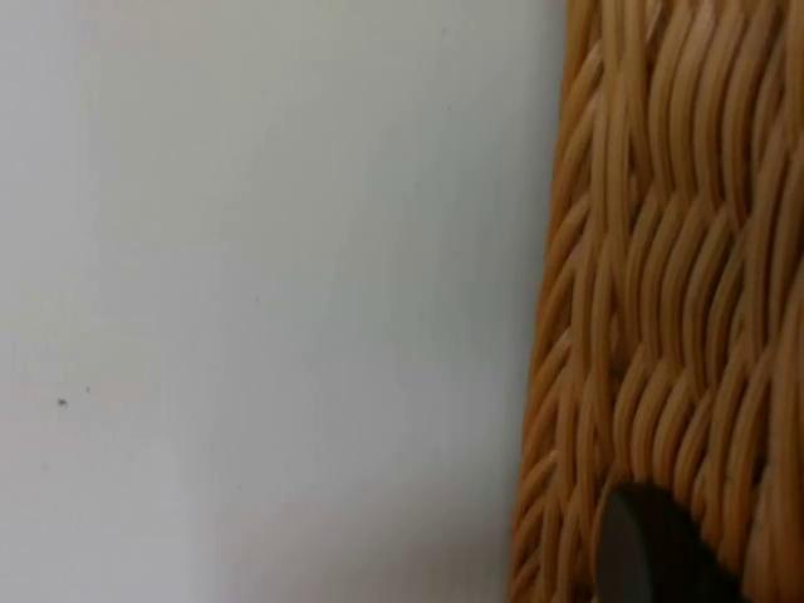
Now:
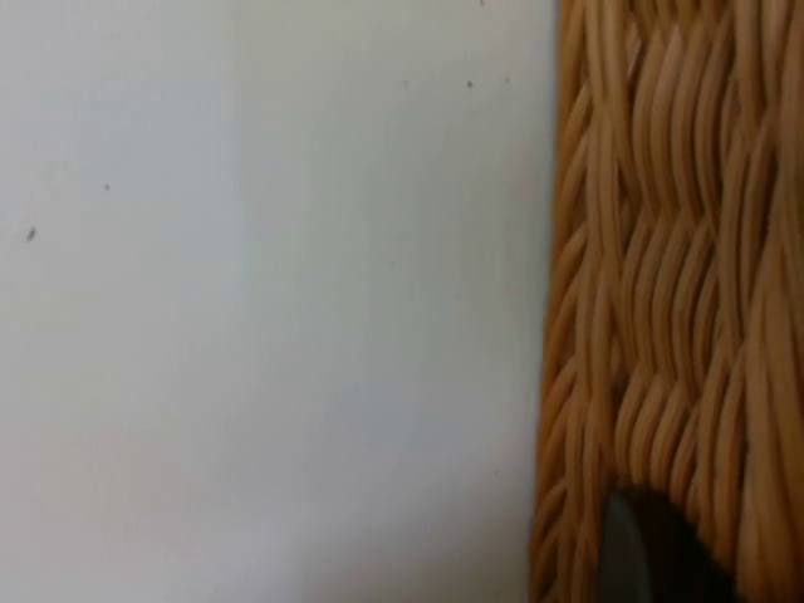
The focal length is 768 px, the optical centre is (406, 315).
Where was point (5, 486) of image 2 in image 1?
out of view
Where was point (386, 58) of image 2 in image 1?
out of view
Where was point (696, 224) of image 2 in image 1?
moved
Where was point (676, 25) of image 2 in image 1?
out of view
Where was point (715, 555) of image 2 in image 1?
on the gripper
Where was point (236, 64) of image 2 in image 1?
out of view
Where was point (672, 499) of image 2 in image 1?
on the gripper
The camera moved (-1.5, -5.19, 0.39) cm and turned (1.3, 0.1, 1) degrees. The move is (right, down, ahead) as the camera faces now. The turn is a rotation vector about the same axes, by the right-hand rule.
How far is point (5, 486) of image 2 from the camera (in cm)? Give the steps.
Match in image 1: out of view, so can't triangulate
Estimated depth ≈ 11.1 cm
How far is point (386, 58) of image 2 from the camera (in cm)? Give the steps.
Match in image 1: out of view, so can't triangulate
Estimated depth ≈ 13.0 cm
